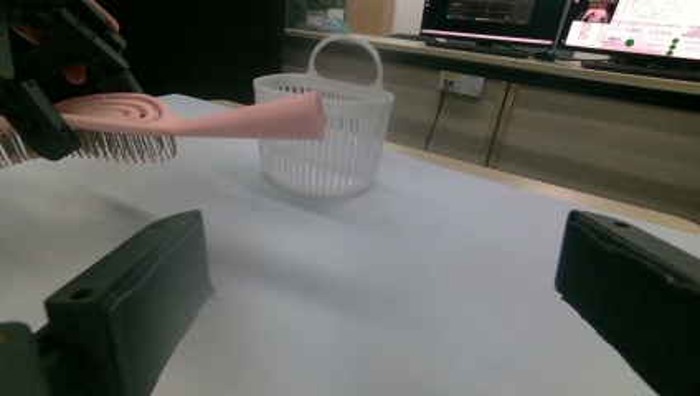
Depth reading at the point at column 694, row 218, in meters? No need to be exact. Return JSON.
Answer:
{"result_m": 1.3}
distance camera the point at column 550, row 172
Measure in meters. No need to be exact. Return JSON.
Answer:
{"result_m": 1.4}
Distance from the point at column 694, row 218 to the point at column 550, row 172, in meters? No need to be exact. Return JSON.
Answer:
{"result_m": 0.5}
